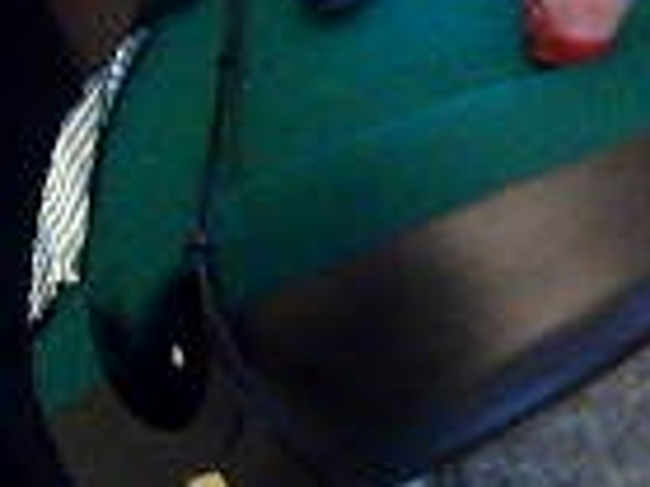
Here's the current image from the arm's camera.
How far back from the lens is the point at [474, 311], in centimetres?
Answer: approx. 14.4 cm
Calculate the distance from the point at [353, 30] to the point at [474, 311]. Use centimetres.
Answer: approx. 18.9 cm
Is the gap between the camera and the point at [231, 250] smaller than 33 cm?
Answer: yes
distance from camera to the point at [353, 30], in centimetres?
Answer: approx. 21.5 cm
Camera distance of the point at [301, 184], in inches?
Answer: approx. 6.8 in
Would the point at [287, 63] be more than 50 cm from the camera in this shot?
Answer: no
